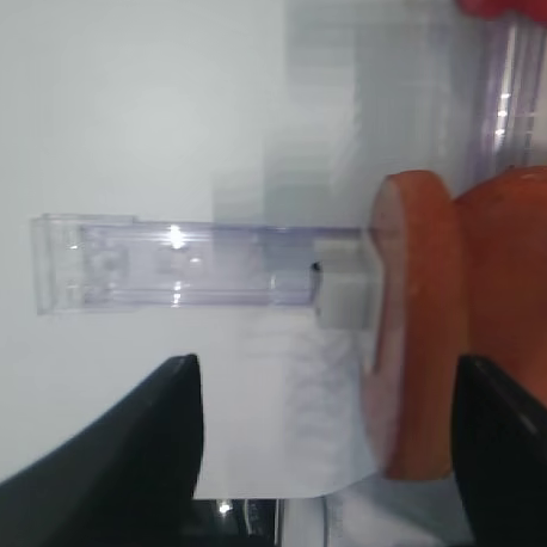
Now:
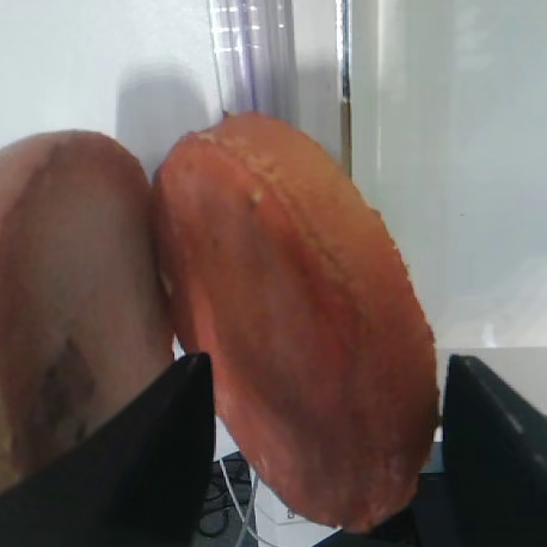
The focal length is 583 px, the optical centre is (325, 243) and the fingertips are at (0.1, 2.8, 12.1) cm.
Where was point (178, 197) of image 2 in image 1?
[478, 222]
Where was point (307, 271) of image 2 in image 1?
out of view
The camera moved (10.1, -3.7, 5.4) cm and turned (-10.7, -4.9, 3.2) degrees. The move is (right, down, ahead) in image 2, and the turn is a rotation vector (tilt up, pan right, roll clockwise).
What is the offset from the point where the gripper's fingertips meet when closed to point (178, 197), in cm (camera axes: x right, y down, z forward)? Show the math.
Same point in image 1: (478, 222)
Lens distortion: small
With the camera's turn undone = (478, 222) rotated by (10.7, 4.9, -3.2) degrees = (533, 98)
Parallax in x = 533 - 178 = 355 px
Pixels from centre = 533 - 325 = 208 px
Depth = (focal length · move right - pixels from centre · move ahead) / parallax = (583 · 10.1 - 208 · 5.4) / 355 = (5888.3 - 1123.2) / 355 = 4765.1 / 355 = 13.4 cm
Right of the camera = (x - centre x) · depth / focal length = (178 - 325) · 13.4 / 583 = -3.4 cm
Down from the camera = (y - centre y) · depth / focal length = (197 - 243) · 13.4 / 583 = -1.1 cm
Offset = (right, down, depth) - fingertips = (-3.4, -1.1, 13.4) - (0.1, 2.8, 12.1) = (-3.5, -3.9, 1.3) cm
Between the fingers? no
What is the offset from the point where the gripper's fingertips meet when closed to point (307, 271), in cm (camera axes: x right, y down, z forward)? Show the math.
Same point in image 1: out of view, so can't triangulate
Depth by eye ≈ 10.2 cm
Right of the camera = (x - centre x) · depth / focal length = (307 - 325) · 10.2 / 583 = -0.3 cm
Down from the camera = (y - centre y) · depth / focal length = (271 - 243) · 10.2 / 583 = 0.5 cm
Offset = (right, down, depth) - fingertips = (-0.3, 0.5, 10.2) - (0.1, 2.8, 12.1) = (-0.4, -2.3, -1.9) cm
Between the fingers? no
